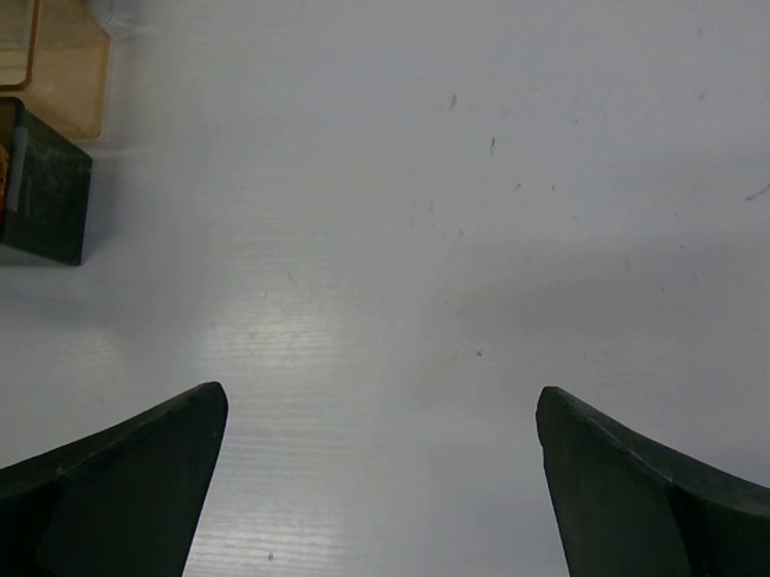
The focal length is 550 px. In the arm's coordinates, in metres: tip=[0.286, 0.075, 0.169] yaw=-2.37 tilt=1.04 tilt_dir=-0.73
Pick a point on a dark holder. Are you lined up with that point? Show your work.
Dark holder: pixel (40, 229)
Going straight down, the gripper lands at: (427, 407)
Offset right in the image: about -0.209 m
Offset up in the image: about 0.096 m
Image right, in the arm's axes = (cos(yaw), sin(yaw)) = (cos(-2.37), sin(-2.37)) = (-0.717, -0.697)
Image up, in the arm's axes = (-sin(yaw), cos(yaw)) = (0.697, -0.717)
Move = offset right * image right + offset up * image up = -0.209 * (-0.717, -0.697) + 0.096 * (0.697, -0.717) = (0.217, 0.077) m
Target = tip + move = (0.286, 0.075) + (0.217, 0.077) = (0.503, 0.152) m
Length of the move = sqrt(0.217^2 + 0.077^2) = 0.230 m
Lined up (within 0.02 m)? 0.230 >= 0.02, so no
